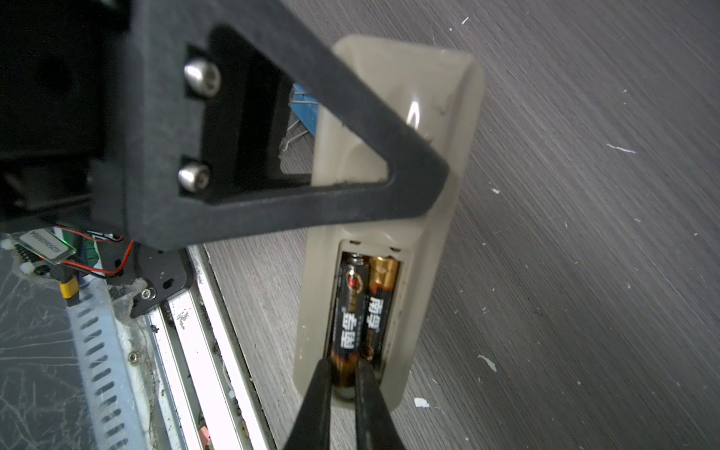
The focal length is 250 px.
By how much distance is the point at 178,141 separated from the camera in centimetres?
5.8

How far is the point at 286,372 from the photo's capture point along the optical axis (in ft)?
0.689

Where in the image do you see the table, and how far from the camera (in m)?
(584,233), 0.212 m

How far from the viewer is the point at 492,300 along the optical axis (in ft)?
0.680

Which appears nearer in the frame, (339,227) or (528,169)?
(339,227)

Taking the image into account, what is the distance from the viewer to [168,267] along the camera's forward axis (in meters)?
0.226

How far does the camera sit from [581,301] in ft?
0.662

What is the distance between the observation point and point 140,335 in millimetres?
220

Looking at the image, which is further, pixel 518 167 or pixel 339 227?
pixel 518 167

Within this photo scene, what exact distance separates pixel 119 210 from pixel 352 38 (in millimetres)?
74

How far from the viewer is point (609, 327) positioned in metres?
0.197

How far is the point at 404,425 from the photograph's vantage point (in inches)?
7.65

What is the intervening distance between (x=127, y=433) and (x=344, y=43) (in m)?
0.304

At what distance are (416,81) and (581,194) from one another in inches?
9.40

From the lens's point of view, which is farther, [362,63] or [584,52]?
[584,52]

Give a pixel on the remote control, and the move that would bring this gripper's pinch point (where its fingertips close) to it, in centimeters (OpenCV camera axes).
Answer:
(421, 98), offset (2.2, -8.4, -2.5)

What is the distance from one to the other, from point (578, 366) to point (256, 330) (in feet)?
0.844

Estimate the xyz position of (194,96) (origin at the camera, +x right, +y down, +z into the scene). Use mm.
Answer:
(-33, -27, 56)

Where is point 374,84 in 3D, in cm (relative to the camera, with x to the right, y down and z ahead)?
(0.8, -3.7, 7.0)
